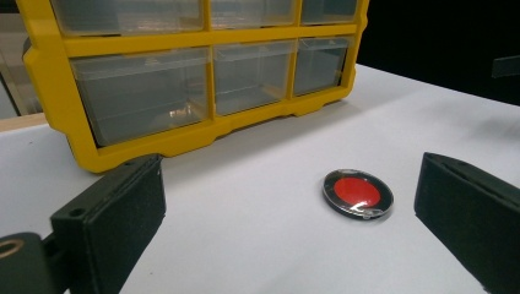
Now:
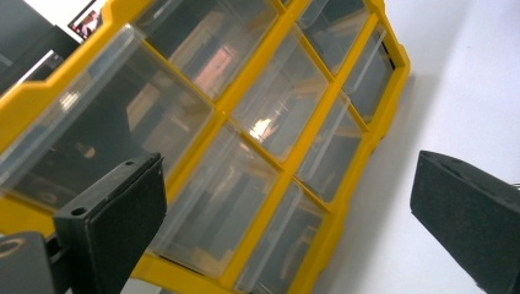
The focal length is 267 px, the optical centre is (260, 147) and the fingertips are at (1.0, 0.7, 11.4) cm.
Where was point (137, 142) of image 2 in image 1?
out of view
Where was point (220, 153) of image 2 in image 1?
out of view
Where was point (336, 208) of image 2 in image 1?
[219, 121]
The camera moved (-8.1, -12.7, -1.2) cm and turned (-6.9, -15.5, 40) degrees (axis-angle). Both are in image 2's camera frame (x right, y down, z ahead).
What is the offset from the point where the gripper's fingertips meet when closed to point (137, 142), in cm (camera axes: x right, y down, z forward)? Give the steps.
In image 1: out of view, so can't triangulate
Estimated depth: about 18.8 cm
Right of the camera = (x - centre x) * depth / focal length = (137 - 260) * 18.8 / 267 = -8.7 cm
Down from the camera = (y - centre y) * depth / focal length = (142 - 147) * 18.8 / 267 = -0.4 cm
From the fingertips = (right, down, depth) - fingertips = (-8.7, -0.4, 18.8) - (1.0, 0.7, 11.4) = (-9.7, -1.1, 7.4) cm
Between the fingers? no
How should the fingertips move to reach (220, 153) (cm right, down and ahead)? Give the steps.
In image 1: out of view, so can't triangulate
Estimated depth: about 21.9 cm
Right of the camera = (x - centre x) * depth / focal length = (220 - 260) * 21.9 / 267 = -3.3 cm
Down from the camera = (y - centre y) * depth / focal length = (153 - 147) * 21.9 / 267 = 0.5 cm
From the fingertips = (right, down, depth) - fingertips = (-3.3, 0.5, 21.9) - (1.0, 0.7, 11.4) = (-4.3, -0.2, 10.5) cm
Between the fingers? no
